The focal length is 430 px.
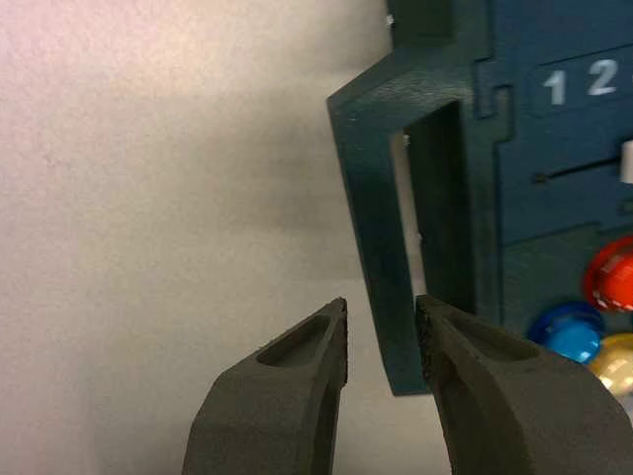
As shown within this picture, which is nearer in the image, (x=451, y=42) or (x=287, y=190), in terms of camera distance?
(x=451, y=42)

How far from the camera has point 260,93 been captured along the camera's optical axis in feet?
0.660

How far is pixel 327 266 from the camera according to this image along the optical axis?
0.246 metres

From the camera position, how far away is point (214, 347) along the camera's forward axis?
265 mm

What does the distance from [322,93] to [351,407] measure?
21.2 centimetres

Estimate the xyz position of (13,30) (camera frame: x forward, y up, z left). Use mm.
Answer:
(184, 84, 122)

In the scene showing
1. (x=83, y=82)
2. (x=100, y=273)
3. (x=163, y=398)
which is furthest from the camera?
(x=163, y=398)

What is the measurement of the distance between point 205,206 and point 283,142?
0.052 m

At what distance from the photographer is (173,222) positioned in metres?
0.226

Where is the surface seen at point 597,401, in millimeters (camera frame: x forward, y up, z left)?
(68, -28, -48)

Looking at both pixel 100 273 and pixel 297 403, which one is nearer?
pixel 297 403

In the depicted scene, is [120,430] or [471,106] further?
[120,430]

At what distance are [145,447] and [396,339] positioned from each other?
0.224 metres

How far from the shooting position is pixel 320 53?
195mm

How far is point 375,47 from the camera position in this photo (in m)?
0.195

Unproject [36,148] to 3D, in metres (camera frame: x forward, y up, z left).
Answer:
(0.205, 0.040, 0.127)

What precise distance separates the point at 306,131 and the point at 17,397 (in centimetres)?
23.4

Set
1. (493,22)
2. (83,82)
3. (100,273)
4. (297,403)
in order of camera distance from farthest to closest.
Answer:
1. (100,273)
2. (83,82)
3. (493,22)
4. (297,403)

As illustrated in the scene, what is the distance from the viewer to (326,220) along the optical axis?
233 millimetres

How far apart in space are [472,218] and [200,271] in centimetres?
15.4

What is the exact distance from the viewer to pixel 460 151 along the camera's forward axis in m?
0.133

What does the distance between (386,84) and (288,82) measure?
0.089 meters

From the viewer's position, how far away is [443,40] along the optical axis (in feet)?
0.393
